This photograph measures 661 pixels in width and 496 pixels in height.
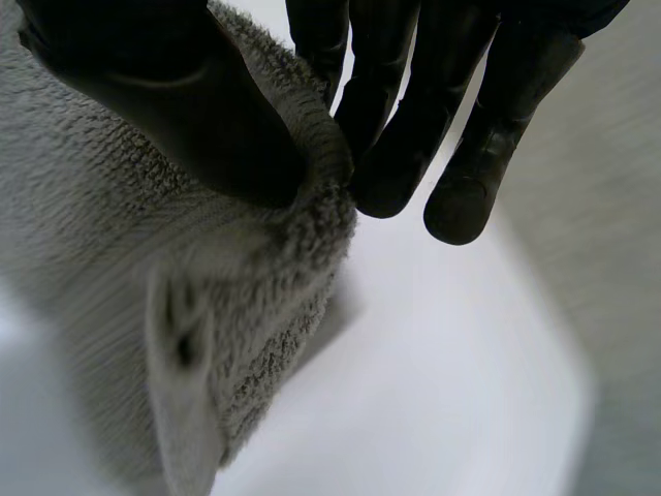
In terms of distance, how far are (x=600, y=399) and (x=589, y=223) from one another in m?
0.27

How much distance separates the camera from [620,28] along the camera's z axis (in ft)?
1.53

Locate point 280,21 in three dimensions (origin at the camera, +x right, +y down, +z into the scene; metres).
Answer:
(-0.055, -0.265, 0.480)

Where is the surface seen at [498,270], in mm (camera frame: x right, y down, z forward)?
(245, 37, 580)

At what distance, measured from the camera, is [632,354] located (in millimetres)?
555

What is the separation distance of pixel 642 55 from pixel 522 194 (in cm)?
20.7

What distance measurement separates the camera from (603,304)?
22.04 inches

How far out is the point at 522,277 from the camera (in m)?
0.62

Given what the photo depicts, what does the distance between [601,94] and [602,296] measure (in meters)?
0.27

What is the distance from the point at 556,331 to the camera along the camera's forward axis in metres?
0.61

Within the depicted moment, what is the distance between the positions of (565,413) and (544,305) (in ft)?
0.50

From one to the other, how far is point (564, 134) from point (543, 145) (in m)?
0.03

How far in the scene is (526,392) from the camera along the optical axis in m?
0.51

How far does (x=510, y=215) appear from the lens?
605 millimetres

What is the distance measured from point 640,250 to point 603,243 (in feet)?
0.13

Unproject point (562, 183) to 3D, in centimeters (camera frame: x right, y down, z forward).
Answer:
(32.0, -8.3, 54.9)

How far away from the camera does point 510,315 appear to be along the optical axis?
1.818 feet

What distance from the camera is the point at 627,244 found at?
1.710 ft
